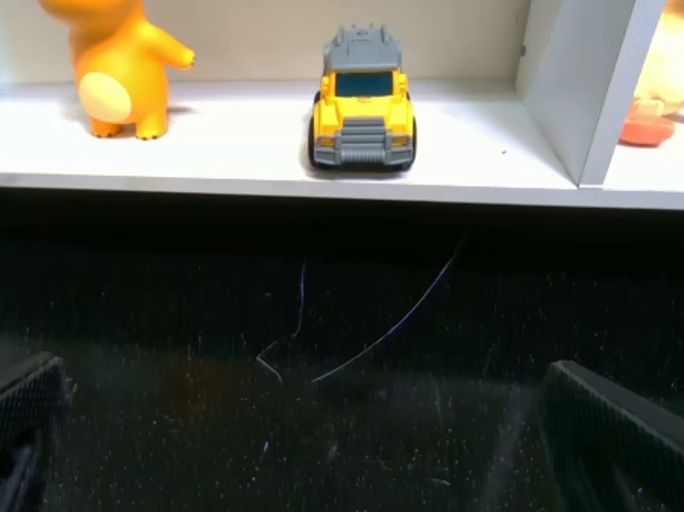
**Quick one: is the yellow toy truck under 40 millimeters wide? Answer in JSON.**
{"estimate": false}

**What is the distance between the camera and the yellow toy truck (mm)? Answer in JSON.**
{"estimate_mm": 268}

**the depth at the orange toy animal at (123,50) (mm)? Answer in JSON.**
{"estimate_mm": 327}

